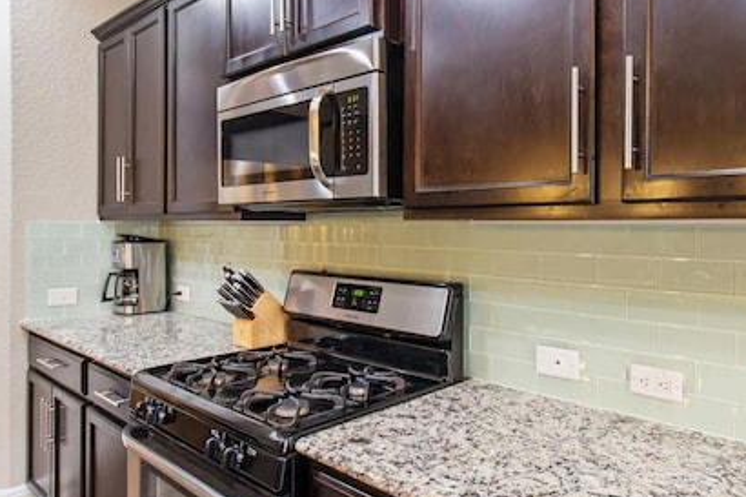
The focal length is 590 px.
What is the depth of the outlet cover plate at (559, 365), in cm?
152.6
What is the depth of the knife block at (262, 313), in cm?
217.8
